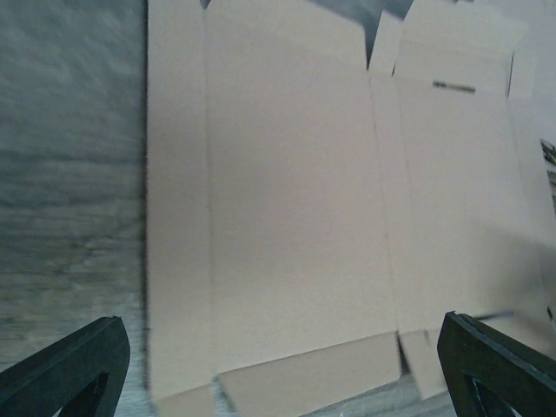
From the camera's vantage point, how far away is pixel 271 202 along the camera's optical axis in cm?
19.3

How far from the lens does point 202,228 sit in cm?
16.8

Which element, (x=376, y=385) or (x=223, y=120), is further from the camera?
(x=376, y=385)

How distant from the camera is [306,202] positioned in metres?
0.207

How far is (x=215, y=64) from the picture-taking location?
7.37 inches

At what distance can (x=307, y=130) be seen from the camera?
21.7 centimetres

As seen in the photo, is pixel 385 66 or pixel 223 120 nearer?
pixel 223 120

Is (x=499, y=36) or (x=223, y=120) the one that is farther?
(x=499, y=36)

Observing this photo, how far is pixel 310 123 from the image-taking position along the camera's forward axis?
220 mm

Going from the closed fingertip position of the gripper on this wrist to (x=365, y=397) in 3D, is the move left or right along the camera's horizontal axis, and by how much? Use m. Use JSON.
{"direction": "right", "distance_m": 0.051}

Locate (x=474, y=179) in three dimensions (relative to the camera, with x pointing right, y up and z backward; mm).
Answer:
(167, 28, -292)

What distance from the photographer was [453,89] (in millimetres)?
303

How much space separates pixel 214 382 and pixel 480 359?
12.2 cm

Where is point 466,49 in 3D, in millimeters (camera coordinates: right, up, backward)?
(175, 154, -320)

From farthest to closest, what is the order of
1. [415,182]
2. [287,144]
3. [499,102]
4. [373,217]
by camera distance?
[499,102]
[415,182]
[373,217]
[287,144]

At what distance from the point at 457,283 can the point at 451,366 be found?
0.639 feet

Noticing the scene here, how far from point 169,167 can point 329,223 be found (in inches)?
4.05

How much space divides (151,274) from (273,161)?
0.091 m

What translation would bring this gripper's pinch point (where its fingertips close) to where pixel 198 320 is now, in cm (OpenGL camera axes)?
(-4.0, -1.6, -6.4)

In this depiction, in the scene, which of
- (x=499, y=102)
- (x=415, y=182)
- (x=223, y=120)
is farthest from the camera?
(x=499, y=102)

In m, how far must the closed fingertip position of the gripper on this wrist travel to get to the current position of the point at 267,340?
0.089

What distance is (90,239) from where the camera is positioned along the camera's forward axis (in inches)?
5.50

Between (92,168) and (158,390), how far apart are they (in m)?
0.099

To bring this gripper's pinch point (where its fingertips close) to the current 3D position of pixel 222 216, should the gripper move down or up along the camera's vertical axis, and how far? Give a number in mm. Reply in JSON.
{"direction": "up", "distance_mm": 32}

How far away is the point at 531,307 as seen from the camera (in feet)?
0.972

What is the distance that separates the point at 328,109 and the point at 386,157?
61 mm

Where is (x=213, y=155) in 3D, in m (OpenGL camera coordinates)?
(-0.036, 0.029, -0.177)
